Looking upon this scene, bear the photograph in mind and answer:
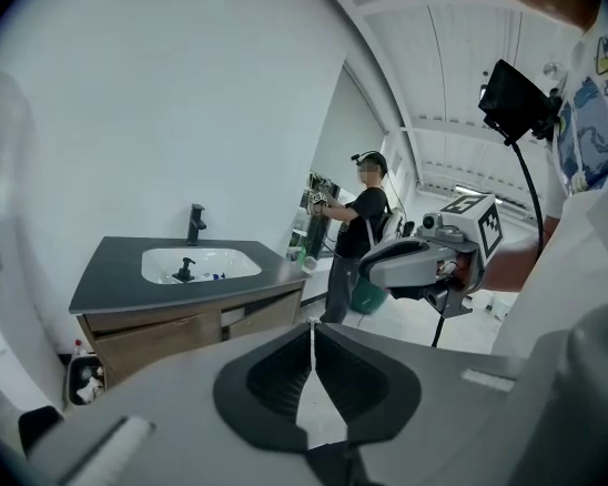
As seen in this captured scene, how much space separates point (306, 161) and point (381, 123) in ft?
5.158

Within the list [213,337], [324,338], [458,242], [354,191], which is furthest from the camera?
[354,191]

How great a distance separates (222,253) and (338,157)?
1.384 metres

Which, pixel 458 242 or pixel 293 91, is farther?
pixel 293 91

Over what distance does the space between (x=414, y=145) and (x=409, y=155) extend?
366mm

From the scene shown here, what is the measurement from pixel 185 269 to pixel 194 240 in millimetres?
178

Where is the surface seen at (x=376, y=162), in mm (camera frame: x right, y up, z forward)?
(492, 555, 1023)

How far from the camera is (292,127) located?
0.898m

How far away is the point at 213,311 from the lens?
1.456 feet

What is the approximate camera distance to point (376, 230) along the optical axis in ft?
3.359

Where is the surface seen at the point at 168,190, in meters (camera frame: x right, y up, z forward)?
(-0.596, 0.231, 0.610)

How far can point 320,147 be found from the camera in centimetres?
130.2

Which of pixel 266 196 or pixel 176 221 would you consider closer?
pixel 176 221

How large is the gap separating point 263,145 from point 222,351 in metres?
0.979

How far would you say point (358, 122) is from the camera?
59.47 inches

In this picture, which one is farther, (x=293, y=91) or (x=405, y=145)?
(x=405, y=145)

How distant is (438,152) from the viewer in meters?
2.146

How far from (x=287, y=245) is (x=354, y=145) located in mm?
1313

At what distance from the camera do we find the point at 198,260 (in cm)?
69.0

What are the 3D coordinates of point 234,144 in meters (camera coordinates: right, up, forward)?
(-0.346, 0.485, 0.735)

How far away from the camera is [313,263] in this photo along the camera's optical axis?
65.41 inches

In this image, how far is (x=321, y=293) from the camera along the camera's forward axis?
1.873 meters

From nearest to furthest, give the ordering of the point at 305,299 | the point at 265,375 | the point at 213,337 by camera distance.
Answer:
1. the point at 265,375
2. the point at 213,337
3. the point at 305,299
